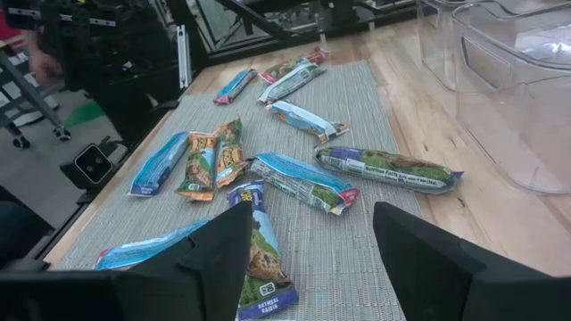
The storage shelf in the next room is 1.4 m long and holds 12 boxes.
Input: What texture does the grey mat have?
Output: The grey mat has a woven, finely ribbed texture.
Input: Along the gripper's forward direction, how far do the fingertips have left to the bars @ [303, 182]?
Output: 158 millimeters.
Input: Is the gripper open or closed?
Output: The gripper is open, with a gap between its two dark fingers.
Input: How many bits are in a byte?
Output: Eight bits
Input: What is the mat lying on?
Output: The mat is lying on a light wooden tabletop.
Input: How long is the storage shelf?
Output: The storage shelf is 1.4 m long.
